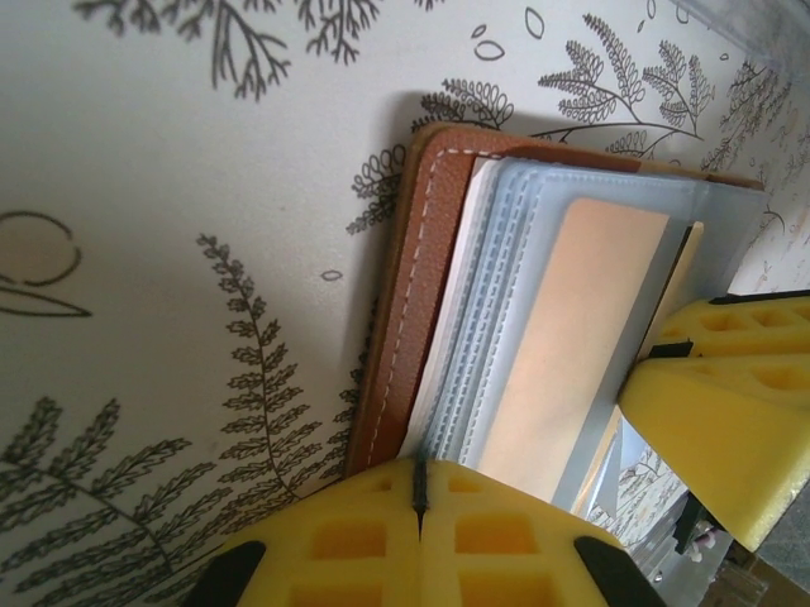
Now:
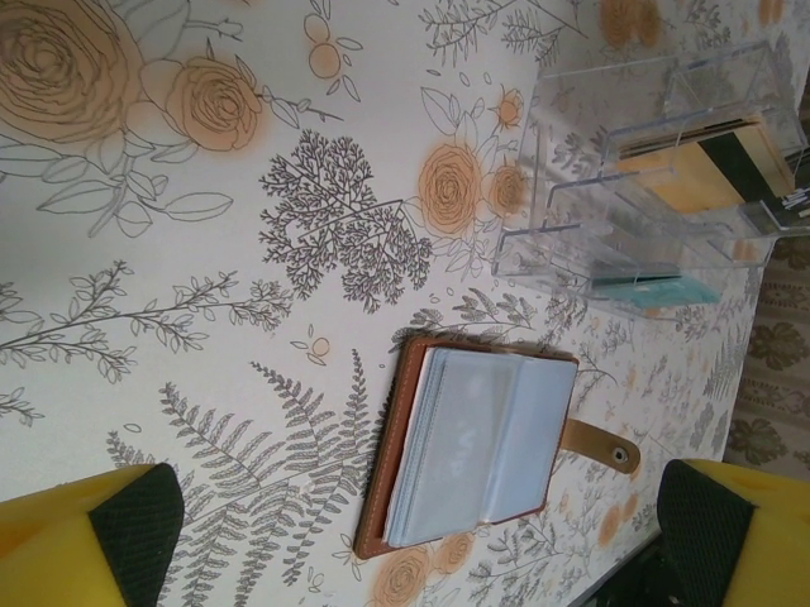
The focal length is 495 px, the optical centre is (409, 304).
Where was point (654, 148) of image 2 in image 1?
out of view
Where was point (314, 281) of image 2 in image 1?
out of view
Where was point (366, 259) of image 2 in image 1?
out of view
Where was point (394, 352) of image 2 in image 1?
[369, 226]
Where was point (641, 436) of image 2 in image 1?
hidden
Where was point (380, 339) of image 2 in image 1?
[312, 191]
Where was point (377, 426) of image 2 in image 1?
[346, 425]
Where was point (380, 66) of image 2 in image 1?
out of view
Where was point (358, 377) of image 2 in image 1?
[253, 322]
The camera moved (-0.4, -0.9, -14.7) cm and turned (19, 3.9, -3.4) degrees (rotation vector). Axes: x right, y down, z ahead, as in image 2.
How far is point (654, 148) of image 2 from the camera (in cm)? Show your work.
In image 1: out of view, so can't triangulate
Depth by eye ≈ 20.7 cm
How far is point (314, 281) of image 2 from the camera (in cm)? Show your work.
In image 1: out of view, so can't triangulate
Depth by eye ≈ 18.2 cm
